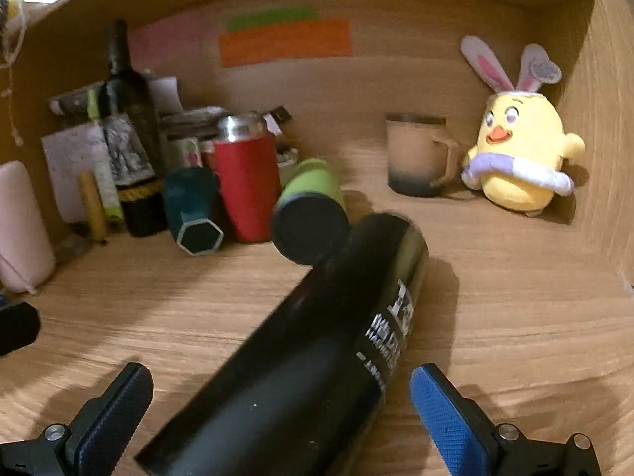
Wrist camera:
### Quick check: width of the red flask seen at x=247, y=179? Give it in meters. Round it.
~0.06 m.

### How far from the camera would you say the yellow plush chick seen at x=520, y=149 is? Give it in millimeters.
~266 mm.

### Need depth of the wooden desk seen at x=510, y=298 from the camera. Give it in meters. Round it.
~0.19 m.

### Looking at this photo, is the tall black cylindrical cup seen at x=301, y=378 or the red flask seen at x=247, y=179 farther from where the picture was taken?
The red flask.

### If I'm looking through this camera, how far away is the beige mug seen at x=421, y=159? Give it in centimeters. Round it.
~36 cm.

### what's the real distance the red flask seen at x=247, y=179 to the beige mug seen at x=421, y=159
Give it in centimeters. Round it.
~24 cm.

